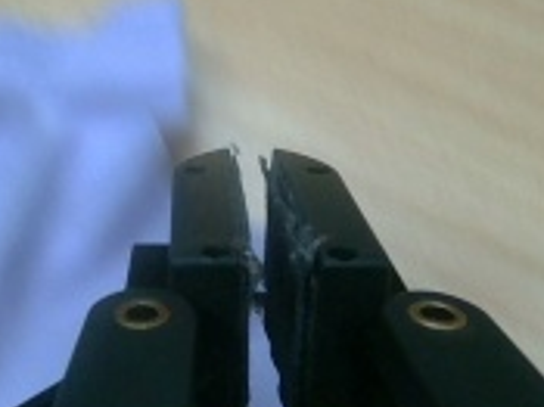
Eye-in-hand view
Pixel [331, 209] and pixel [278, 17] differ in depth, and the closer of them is pixel [331, 209].
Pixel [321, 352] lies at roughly seventy-eight millimetres from the camera.
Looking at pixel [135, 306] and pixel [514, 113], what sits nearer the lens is pixel [135, 306].
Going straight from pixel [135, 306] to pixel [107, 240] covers eighty-six millimetres.
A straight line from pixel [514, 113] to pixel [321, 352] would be one hundred twenty-eight millimetres long.
